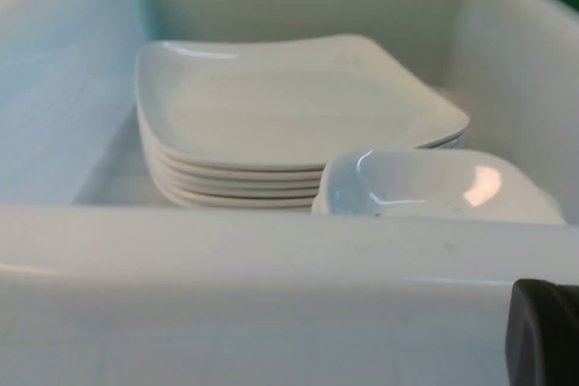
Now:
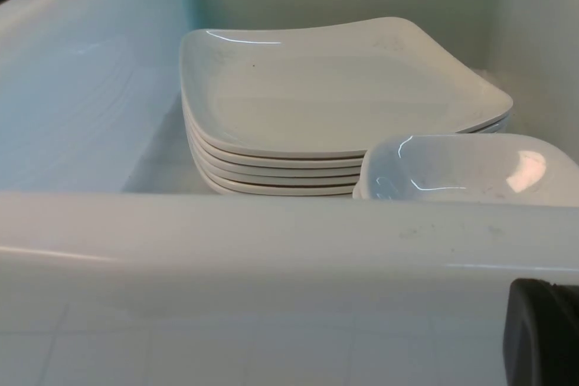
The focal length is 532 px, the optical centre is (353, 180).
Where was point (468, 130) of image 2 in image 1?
[426, 146]
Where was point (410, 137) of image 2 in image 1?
[370, 151]
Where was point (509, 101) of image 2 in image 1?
[466, 118]
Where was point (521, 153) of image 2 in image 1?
[478, 168]
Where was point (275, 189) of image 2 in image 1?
[233, 202]
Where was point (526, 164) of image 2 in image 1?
[483, 180]
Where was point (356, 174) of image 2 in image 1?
[316, 187]
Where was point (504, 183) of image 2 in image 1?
[461, 198]
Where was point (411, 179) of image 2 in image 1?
[371, 192]
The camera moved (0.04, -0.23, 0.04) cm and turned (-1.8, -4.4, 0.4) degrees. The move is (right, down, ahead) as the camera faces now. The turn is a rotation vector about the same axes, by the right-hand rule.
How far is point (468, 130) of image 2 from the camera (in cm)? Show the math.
Same point in image 1: (426, 146)
Lens distortion: small
Corrected for the turn = (426, 146) rotated by (1.8, 4.4, -0.4) degrees = (468, 128)
Disparity in y = 128 − 130 = -2 px, too small to triangulate
Depth ≈ 37.2 cm
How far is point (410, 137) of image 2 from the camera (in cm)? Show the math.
Same point in image 1: (370, 151)
Lens distortion: small
Corrected for the turn = (370, 151) rotated by (1.8, 4.4, -0.4) degrees = (411, 134)
Disparity in y = 134 − 137 = -3 px, too small to triangulate
Depth ≈ 32.6 cm
